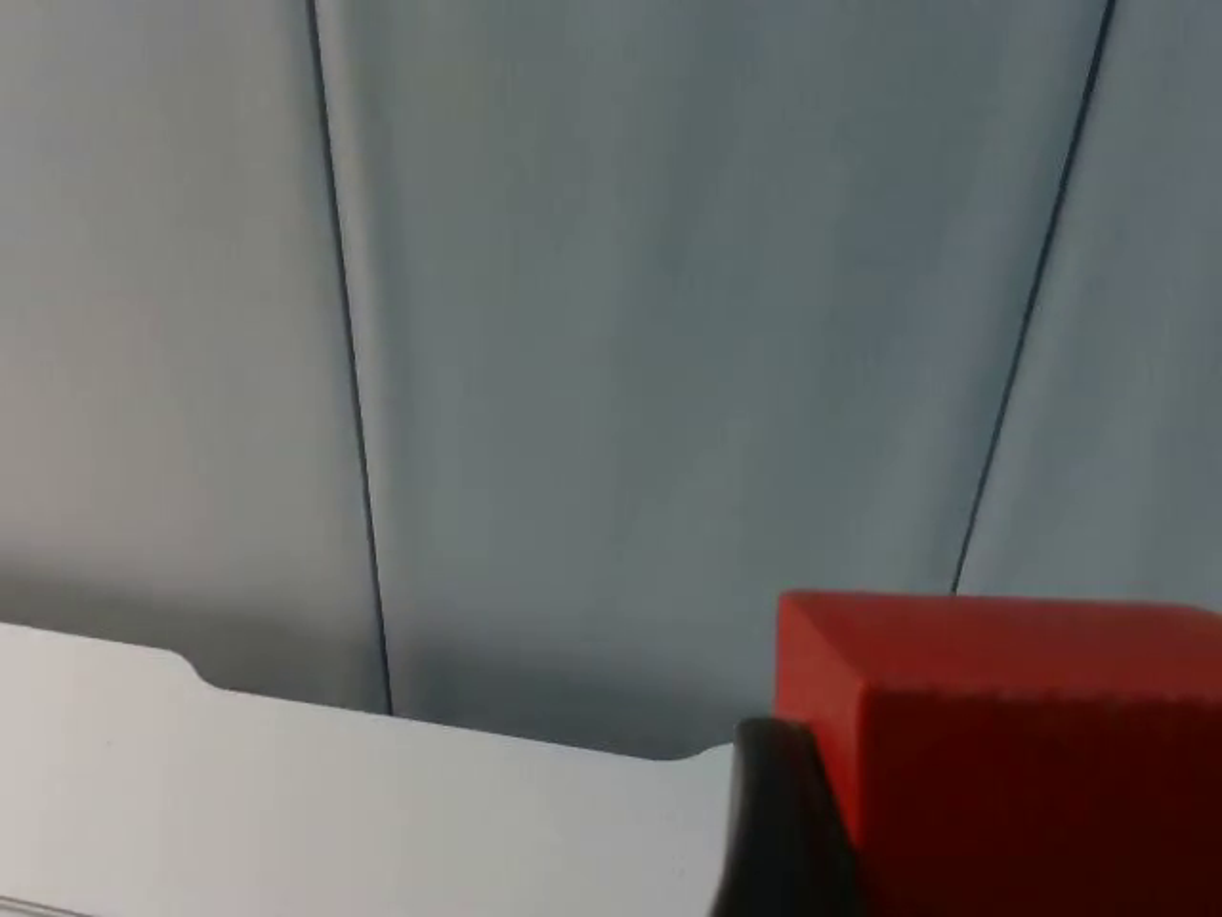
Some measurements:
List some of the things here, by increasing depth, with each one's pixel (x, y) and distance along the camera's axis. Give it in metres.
1. grey curtain: [1104, 476], 0.689 m
2. grey curtain: [671, 319], 0.693 m
3. grey curtain: [180, 469], 0.846 m

